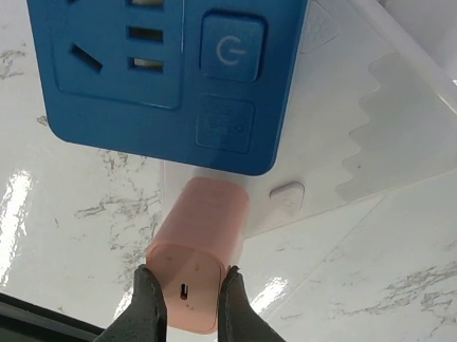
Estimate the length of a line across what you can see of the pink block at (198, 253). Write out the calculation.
Real size ≈ 2.5 cm
Edge pixels: (155, 239), (230, 263)
Size in the image = √((230 − 155)² + (263 − 239)²) = 79 px
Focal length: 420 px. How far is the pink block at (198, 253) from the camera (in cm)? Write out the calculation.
Depth = focal length × real size ÷ size in the image = 420 × 2.5 ÷ 79 = 13.3 cm
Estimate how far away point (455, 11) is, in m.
0.16
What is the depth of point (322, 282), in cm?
25.7
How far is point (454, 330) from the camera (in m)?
0.28
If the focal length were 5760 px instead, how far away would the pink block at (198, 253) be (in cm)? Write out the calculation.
Depth = focal length × real size ÷ size in the image = 5760 × 2.5 ÷ 79 = 182.3 cm
